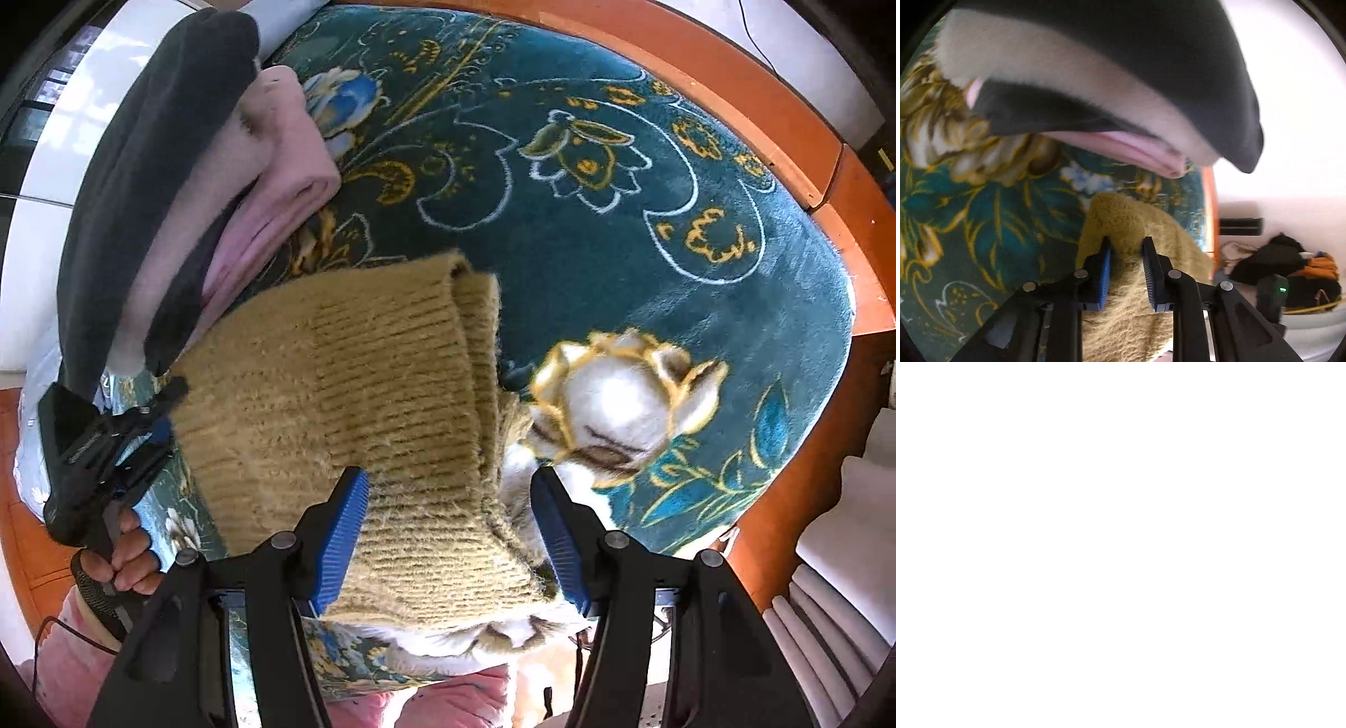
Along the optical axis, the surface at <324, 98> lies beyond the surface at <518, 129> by 61 mm.
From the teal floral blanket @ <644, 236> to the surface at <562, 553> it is 157 mm.
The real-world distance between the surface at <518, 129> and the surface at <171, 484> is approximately 605 mm.
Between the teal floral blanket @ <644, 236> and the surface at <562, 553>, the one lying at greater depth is the teal floral blanket @ <644, 236>.
